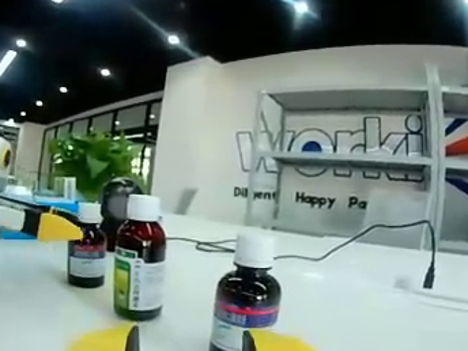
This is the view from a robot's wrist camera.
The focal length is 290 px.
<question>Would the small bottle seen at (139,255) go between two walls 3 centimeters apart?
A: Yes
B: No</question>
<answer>B</answer>
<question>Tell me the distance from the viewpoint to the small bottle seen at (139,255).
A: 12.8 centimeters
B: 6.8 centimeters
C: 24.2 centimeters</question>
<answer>C</answer>
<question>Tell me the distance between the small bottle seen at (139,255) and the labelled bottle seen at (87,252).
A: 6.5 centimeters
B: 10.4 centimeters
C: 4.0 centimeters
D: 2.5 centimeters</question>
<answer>B</answer>
